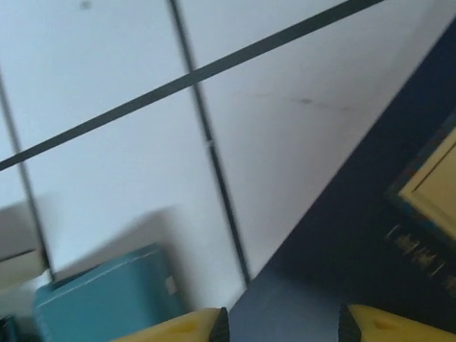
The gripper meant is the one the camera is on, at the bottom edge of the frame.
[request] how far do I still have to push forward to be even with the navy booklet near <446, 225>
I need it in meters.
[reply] 0.006 m.
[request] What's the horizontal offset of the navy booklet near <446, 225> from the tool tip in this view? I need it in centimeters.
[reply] Right by 3.7 cm.
